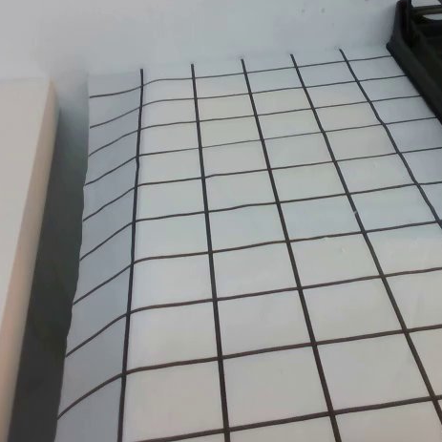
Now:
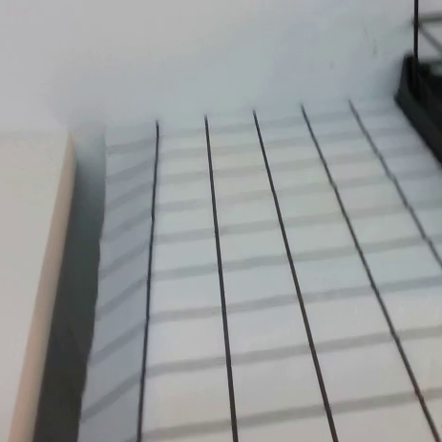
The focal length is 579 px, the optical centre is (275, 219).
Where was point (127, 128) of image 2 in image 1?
[112, 76]
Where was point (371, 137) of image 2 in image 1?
[363, 86]
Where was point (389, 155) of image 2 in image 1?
[380, 103]
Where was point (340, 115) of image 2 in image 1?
[331, 65]
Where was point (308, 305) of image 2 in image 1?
[296, 248]
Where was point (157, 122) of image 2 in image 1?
[141, 70]
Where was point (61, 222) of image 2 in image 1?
[44, 169]
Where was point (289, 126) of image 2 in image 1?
[279, 76]
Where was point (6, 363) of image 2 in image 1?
out of view
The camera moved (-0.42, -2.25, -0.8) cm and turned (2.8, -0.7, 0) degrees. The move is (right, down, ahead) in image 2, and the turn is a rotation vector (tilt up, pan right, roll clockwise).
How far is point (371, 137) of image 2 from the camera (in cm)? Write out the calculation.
Same point in image 1: (363, 86)
Lens distortion: small
With the camera's turn undone = (363, 86) rotated by (-2.8, 0.7, 0) degrees = (369, 115)
Shift in y = 115 − 137 = -22 px
Pixels from centre = 115 − 219 = -104 px
Depth = (focal length × move down − pixels from centre × move ahead) / shift = (579 × (-2.25) − (-104) × (-0.8)) / (-22) = (-1302.75 − 83.2) / (-22) = -1385.95 / (-22) = 63.0 cm
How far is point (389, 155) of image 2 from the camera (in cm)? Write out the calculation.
Same point in image 1: (380, 103)
Lens distortion: small
With the camera's turn undone = (380, 103) rotated by (-2.8, 0.7, 0) degrees = (386, 132)
Shift in y = 132 − 155 = -23 px
Pixels from centre = 132 − 219 = -87 px
Depth = (focal length × move down − pixels from centre × move ahead) / shift = (579 × (-2.25) − (-87) × (-0.8)) / (-23) = (-1302.75 − 69.6) / (-23) = -1372.35 / (-23) = 59.7 cm
